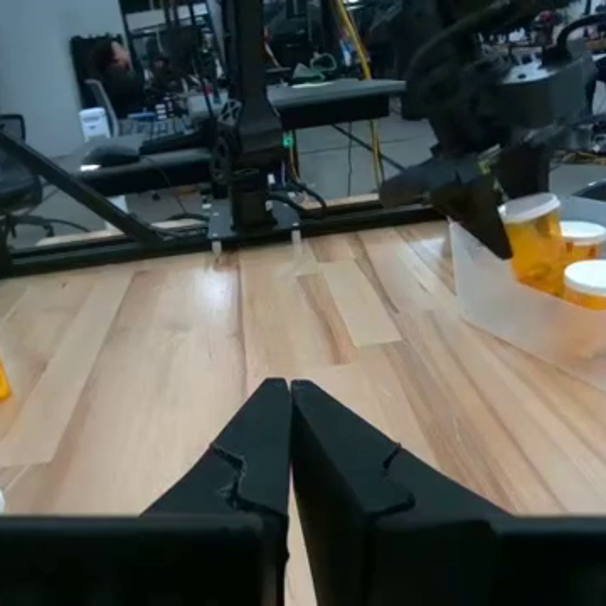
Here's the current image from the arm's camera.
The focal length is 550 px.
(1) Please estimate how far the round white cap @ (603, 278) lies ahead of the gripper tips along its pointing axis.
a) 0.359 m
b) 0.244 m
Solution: b)
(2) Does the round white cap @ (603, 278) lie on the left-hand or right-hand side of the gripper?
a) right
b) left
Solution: a)
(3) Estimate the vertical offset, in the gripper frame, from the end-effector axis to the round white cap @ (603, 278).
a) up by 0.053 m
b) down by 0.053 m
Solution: b)
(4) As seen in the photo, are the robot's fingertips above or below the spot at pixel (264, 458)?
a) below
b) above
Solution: b)
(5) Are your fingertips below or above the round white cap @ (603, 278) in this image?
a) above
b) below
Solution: b)
